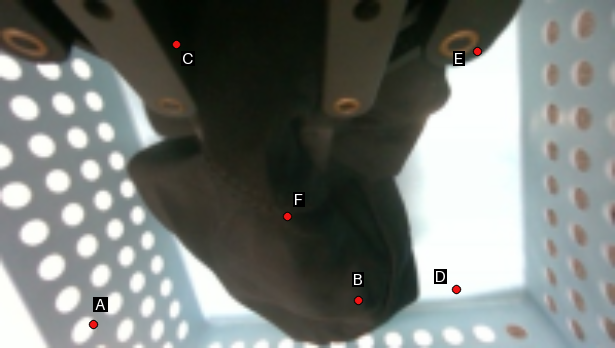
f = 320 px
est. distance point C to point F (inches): 2.2
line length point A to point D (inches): 7.0
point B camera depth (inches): 4.7
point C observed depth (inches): 2.4
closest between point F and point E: point E
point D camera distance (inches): 6.8
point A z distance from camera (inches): 5.2
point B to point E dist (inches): 3.7
